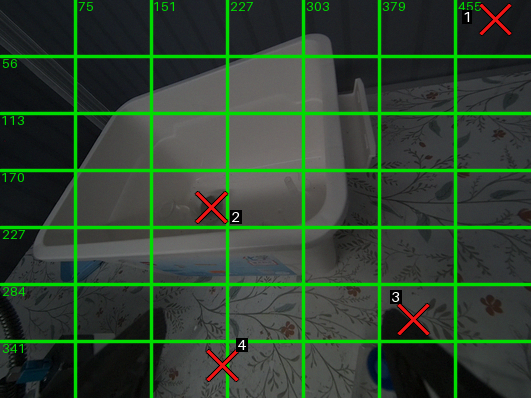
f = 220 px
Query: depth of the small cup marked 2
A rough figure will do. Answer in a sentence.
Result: The depth is 382 millimetres.
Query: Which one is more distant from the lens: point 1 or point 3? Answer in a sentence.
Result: Point 1 is further.
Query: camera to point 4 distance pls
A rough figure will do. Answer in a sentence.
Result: It's about 281 millimetres away.
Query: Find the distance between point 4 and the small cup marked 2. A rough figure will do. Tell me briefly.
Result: About 210 millimetres.
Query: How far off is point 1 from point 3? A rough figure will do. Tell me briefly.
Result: roughly 411 millimetres
